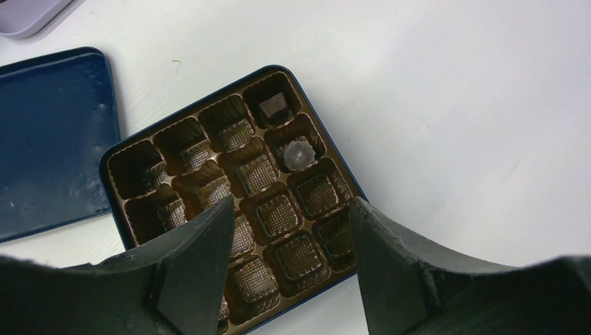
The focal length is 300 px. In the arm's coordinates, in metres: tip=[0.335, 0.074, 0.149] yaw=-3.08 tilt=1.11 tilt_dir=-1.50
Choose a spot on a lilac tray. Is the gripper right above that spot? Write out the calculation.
Lilac tray: at (25, 22)
Where the gripper would land: (296, 217)
Error right in the picture ≈ -0.313 m
Error up in the picture ≈ 0.224 m
Picture right, in the arm's axes = (cos(yaw), sin(yaw)) = (cos(-3.08), sin(-3.08)) = (-0.998, -0.062)
Picture up, in the arm's axes = (-sin(yaw), cos(yaw)) = (0.062, -0.998)
Move = error right * picture right + error up * picture up = -0.313 * (-0.998, -0.062) + 0.224 * (0.062, -0.998) = (0.326, -0.204) m
Goal = tip + move = (0.335, 0.074) + (0.326, -0.204) = (0.661, -0.130) m
Distance to move = sqrt(0.326^2 + (-0.204)^2) = 0.385 m
Lined up (within 0.02 m)? 0.385 >= 0.02, so no
